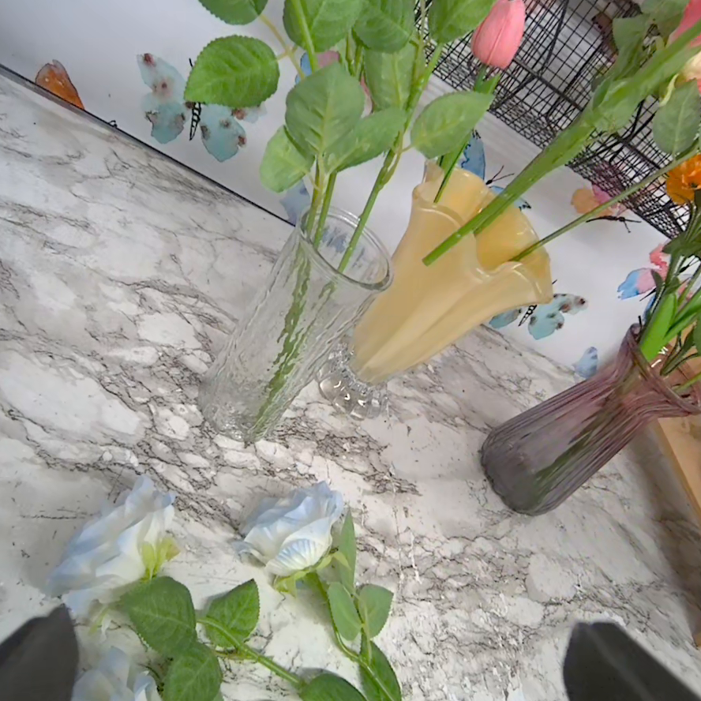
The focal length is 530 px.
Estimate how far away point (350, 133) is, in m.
0.28
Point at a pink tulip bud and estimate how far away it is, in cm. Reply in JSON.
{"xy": [498, 36], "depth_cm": 39.5}
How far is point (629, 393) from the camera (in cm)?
48.8
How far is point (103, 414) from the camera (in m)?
0.42
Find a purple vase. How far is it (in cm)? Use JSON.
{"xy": [545, 451], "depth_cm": 53.9}
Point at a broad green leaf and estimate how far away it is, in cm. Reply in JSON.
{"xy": [235, 73], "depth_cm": 27.5}
